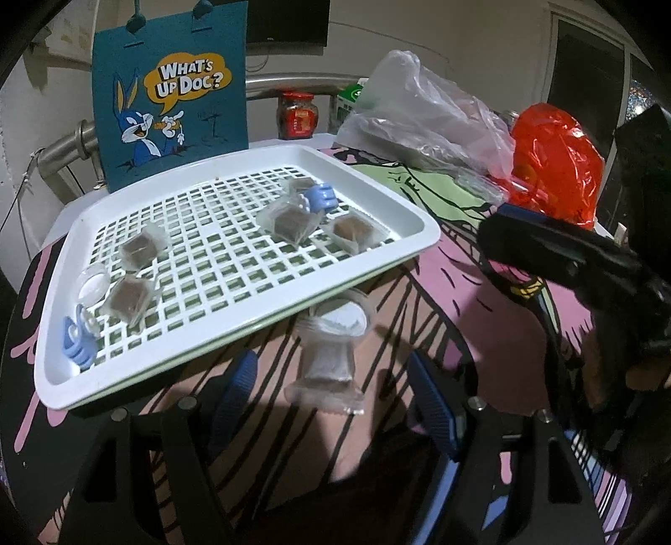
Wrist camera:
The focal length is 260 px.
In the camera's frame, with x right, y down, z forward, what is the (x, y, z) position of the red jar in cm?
-7.1, -34.0, 42.8
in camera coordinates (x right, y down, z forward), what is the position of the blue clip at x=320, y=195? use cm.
-1.0, -6.9, 19.7
